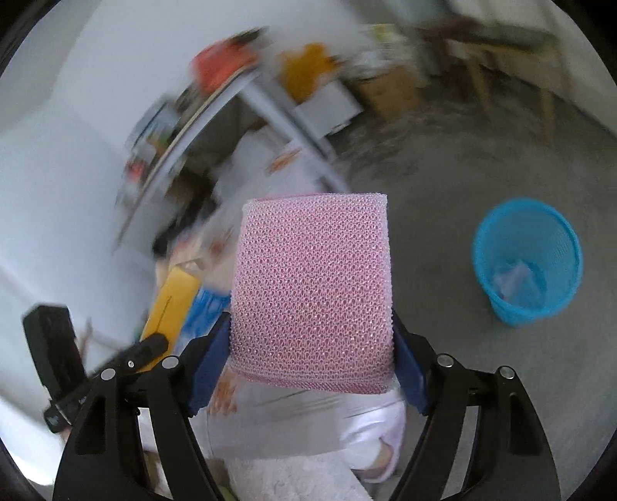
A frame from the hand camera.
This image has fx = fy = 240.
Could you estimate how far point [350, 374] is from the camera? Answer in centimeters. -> About 9.3 cm.
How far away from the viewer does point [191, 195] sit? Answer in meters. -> About 1.677 m from the camera.
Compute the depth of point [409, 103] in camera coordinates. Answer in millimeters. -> Approximately 1081 mm.
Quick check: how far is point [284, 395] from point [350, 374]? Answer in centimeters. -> I'd say 13.8 cm.
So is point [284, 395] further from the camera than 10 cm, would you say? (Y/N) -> Y
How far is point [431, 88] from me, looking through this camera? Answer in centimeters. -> Depth: 109.1 cm.
